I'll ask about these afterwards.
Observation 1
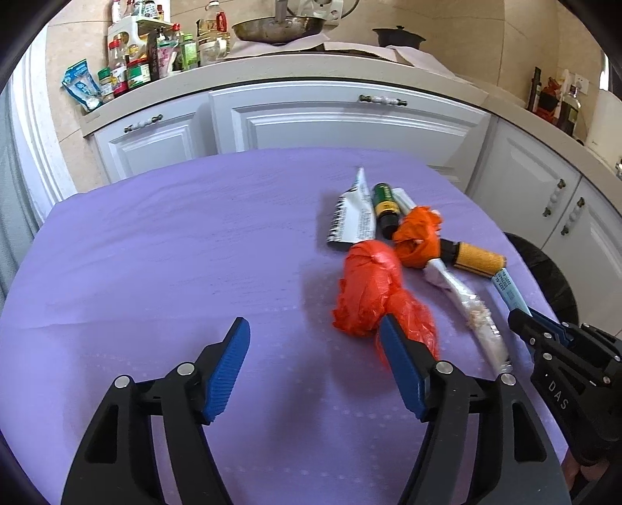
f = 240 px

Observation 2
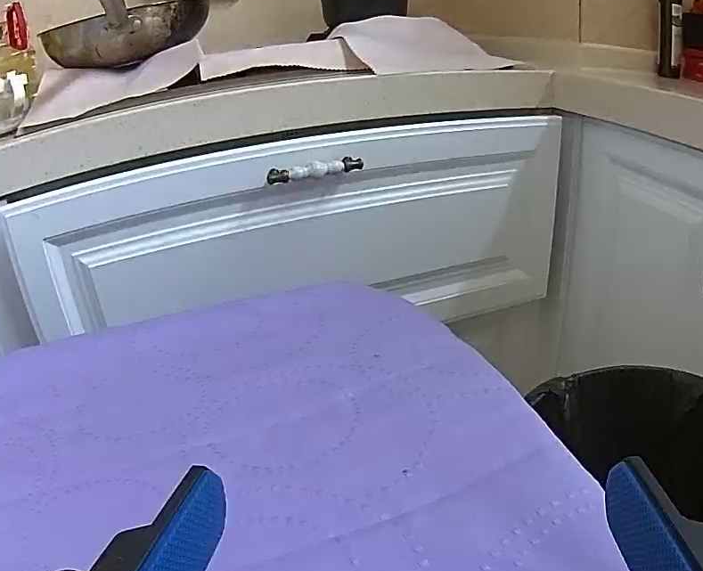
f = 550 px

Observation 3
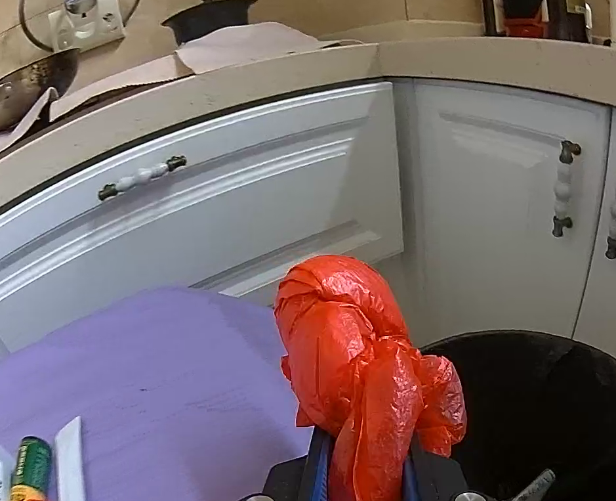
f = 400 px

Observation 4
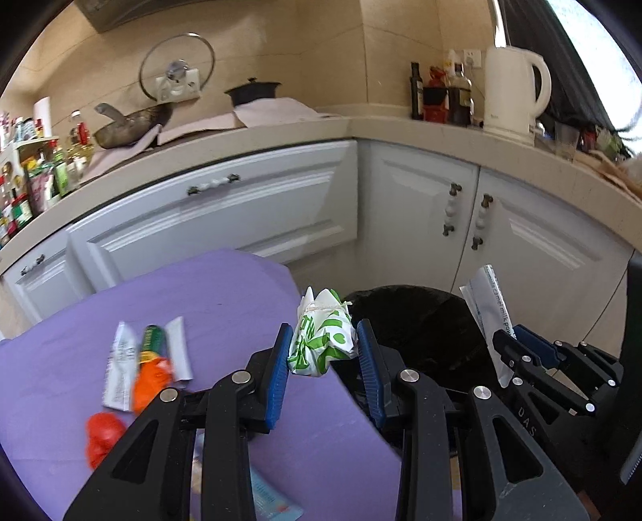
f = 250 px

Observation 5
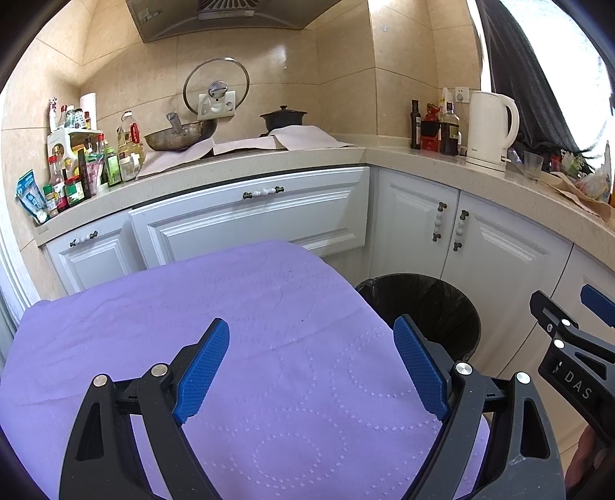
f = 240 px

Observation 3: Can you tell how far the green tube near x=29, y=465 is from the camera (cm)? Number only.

16.5

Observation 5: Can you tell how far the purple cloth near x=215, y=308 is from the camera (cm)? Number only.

33.0

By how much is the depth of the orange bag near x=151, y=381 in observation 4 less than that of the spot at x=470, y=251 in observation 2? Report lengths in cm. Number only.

65.5

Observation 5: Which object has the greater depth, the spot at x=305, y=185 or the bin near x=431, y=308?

spot at x=305, y=185

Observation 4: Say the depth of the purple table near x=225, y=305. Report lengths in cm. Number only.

26.5

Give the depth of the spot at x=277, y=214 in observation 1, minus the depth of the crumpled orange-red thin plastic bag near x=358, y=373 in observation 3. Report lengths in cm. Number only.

14.2

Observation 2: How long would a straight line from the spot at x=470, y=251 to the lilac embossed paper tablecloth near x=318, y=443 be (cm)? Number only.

53.5

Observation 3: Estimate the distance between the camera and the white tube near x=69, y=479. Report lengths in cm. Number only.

16.6

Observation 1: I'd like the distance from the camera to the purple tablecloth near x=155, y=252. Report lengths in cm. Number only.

20.0

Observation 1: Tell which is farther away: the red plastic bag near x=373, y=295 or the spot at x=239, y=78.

spot at x=239, y=78

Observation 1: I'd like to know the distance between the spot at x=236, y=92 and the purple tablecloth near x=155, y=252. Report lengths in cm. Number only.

40.5

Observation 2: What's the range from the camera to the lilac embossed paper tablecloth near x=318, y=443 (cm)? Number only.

32.5

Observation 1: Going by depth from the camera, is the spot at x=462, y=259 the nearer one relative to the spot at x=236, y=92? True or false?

true

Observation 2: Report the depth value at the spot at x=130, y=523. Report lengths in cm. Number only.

27.2

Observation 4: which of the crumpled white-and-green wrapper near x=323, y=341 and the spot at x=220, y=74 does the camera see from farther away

spot at x=220, y=74

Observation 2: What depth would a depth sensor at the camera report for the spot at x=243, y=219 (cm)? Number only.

66.3

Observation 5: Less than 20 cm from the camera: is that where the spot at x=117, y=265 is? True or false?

false

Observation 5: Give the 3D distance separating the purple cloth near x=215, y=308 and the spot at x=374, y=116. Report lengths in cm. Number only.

92.7

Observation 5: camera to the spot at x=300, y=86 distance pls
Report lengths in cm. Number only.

104.9

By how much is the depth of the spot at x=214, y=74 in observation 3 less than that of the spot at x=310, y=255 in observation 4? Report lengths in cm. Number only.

26.8

